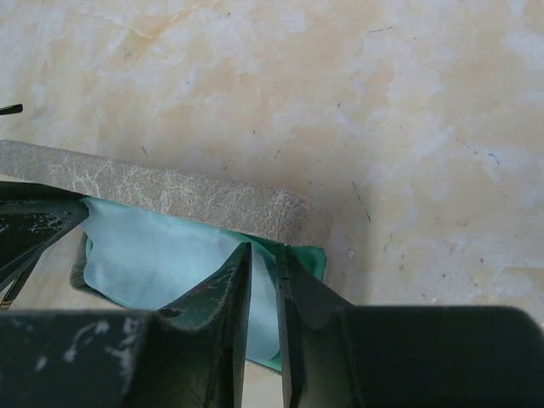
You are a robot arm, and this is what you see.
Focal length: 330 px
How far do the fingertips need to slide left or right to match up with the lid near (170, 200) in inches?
left by 1.3

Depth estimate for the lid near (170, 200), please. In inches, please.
4.6

